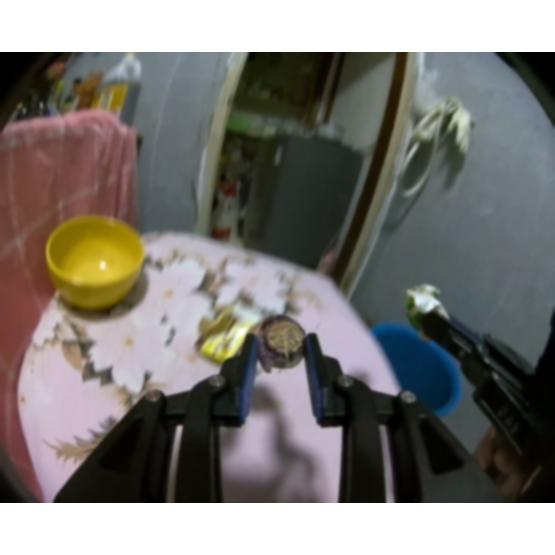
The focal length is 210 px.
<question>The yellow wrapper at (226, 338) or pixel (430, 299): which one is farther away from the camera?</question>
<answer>yellow wrapper at (226, 338)</answer>
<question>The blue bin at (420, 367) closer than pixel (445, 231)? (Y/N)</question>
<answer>Y</answer>
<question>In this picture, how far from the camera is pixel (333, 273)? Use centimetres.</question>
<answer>113.1</answer>
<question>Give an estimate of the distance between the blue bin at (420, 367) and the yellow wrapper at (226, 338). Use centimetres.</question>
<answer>51.5</answer>
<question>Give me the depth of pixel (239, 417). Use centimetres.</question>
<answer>6.7</answer>
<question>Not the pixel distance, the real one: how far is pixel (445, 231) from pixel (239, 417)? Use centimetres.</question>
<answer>90.8</answer>
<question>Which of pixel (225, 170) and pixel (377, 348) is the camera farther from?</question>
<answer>pixel (225, 170)</answer>
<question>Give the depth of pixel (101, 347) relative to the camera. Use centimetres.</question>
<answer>15.5</answer>
